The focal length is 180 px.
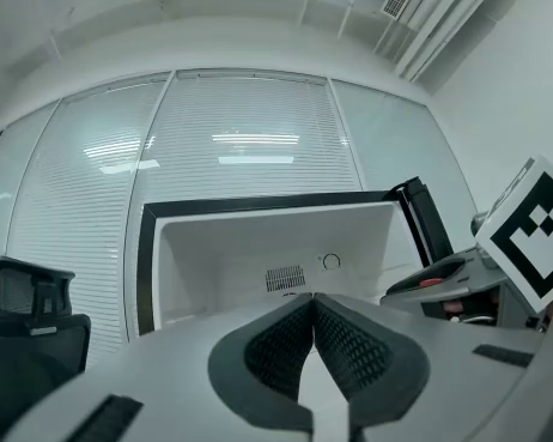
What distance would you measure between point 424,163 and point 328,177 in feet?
2.542

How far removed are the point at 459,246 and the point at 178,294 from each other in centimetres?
137.5

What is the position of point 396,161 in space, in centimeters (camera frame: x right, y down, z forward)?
(73.3, -36.4, 92.2)

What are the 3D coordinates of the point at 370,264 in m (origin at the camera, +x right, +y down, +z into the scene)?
(0.206, 0.101, 0.369)

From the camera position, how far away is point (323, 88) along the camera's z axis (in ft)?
3.468

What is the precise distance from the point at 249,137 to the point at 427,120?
156.4 cm

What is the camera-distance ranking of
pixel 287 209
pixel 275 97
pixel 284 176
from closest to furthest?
pixel 287 209 < pixel 284 176 < pixel 275 97

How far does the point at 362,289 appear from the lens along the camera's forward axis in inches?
15.90

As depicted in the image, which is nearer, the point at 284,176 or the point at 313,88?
the point at 284,176

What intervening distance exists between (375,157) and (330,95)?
22.13 inches

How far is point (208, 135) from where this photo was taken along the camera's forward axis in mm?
864

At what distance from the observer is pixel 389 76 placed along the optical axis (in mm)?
1231

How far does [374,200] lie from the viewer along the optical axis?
268 millimetres

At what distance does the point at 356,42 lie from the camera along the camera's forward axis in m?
1.358

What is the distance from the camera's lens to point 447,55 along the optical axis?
3.018 feet

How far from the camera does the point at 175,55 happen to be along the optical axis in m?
1.023

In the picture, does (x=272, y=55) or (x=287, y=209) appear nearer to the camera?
(x=287, y=209)

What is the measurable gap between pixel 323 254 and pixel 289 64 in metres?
1.408

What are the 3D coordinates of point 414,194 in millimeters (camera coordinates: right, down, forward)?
(231, -41, 249)

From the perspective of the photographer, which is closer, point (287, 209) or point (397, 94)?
point (287, 209)

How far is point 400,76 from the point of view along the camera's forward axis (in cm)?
126.4

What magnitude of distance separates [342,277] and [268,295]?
0.188 m

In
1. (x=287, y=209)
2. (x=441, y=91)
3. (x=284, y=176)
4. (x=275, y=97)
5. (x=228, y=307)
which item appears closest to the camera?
(x=287, y=209)
